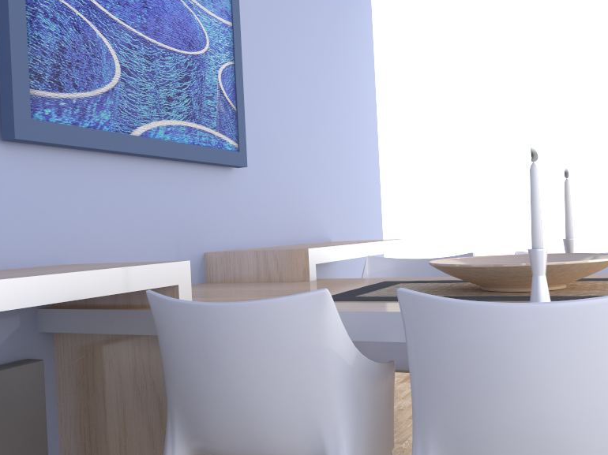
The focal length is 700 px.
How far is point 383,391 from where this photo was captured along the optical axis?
5.19 ft

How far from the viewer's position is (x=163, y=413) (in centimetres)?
189

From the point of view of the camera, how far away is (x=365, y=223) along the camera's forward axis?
447 centimetres

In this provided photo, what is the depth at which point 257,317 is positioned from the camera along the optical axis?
4.46 feet

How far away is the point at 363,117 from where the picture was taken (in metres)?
4.54

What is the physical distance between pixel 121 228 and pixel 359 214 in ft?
7.39

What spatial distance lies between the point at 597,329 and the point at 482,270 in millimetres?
630

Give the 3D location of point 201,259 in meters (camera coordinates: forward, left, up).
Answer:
(2.78, 0.41, -0.13)

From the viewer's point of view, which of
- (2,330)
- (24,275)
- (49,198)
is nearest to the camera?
(24,275)

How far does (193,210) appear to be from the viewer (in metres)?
2.75

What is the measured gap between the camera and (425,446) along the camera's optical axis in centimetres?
130

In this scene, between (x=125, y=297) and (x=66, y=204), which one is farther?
(x=66, y=204)

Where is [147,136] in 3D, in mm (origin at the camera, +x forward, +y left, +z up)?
(2395, 539, 312)

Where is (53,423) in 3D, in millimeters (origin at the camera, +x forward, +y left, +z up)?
(2039, 738, -579)

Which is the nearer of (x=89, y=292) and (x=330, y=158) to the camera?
(x=89, y=292)

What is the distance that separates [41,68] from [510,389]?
153 cm

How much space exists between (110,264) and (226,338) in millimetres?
641

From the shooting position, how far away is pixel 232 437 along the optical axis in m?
1.45

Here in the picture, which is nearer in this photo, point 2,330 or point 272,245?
point 2,330

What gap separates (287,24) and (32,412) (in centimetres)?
240

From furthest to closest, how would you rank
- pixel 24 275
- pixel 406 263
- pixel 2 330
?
pixel 406 263, pixel 2 330, pixel 24 275

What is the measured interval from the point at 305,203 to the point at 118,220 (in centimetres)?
149

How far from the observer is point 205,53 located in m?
2.75
